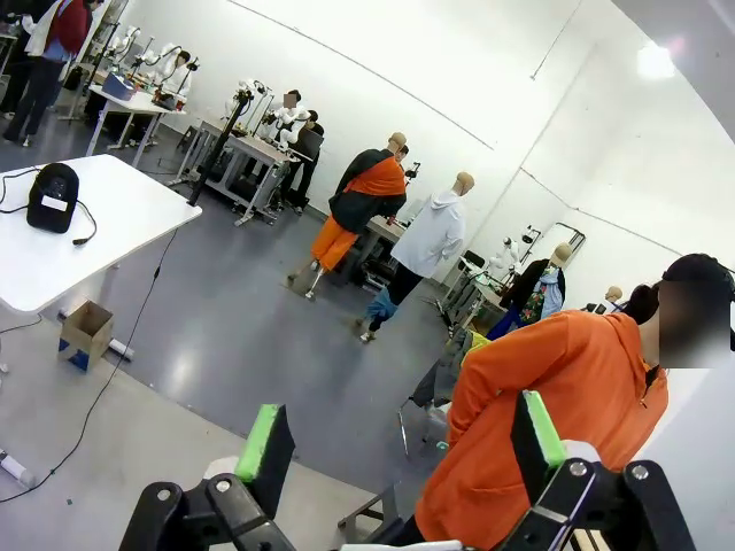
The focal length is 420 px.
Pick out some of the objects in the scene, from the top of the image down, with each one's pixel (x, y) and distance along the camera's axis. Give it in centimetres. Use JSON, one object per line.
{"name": "black pole", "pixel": [244, 96], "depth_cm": 159.4}
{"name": "black electronic device", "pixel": [168, 101], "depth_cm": 334.5}
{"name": "black electronic device", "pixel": [309, 142], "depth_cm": 472.8}
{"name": "mannequin", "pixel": [372, 185], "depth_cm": 334.4}
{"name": "black electronic device", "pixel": [52, 202], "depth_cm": 86.6}
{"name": "mannequin", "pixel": [438, 232], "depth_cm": 319.5}
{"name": "cardboard box", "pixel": [86, 334], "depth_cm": 151.2}
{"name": "gray chair", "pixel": [432, 394], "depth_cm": 248.1}

